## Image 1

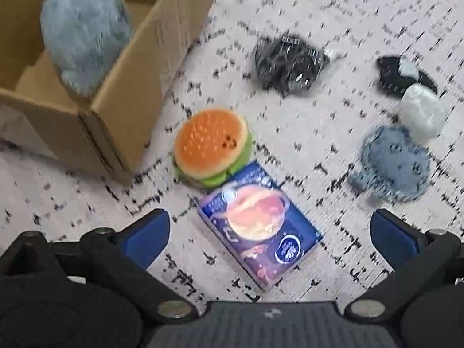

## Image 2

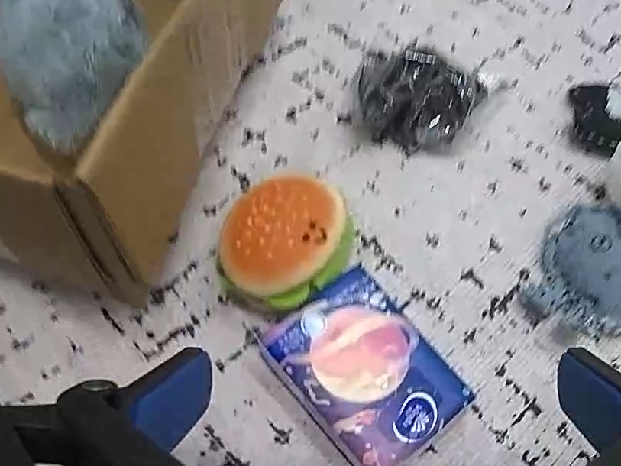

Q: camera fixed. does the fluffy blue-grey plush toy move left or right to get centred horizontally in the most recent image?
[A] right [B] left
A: A
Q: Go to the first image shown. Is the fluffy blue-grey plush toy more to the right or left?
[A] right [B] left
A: B
